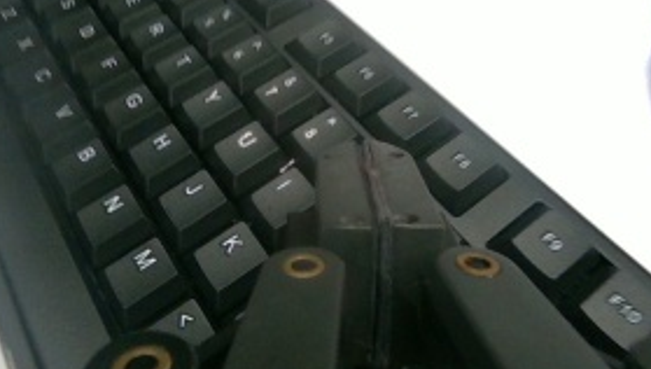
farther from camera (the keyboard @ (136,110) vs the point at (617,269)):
keyboard @ (136,110)
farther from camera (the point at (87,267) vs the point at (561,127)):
point at (561,127)
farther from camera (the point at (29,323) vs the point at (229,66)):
point at (229,66)
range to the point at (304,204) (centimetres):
12.4
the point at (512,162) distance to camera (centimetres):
13.0
